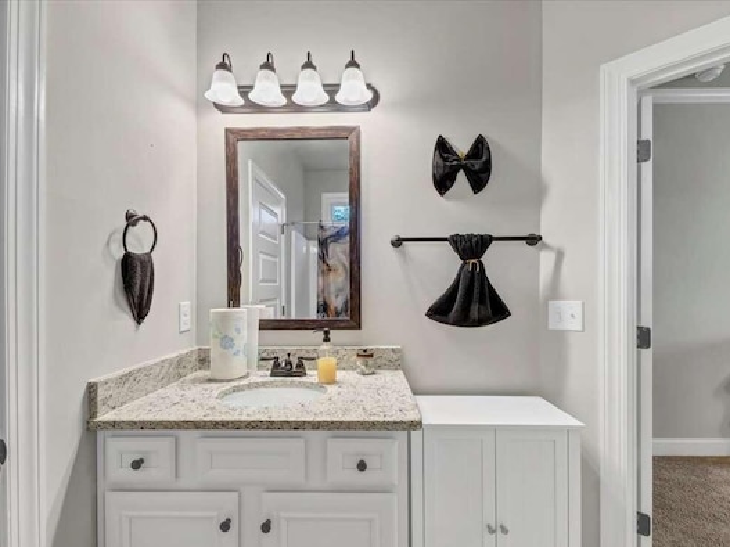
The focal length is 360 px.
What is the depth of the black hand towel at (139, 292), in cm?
119.7
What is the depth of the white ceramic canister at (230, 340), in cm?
143.3
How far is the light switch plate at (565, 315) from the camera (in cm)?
151.7
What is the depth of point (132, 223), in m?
1.181
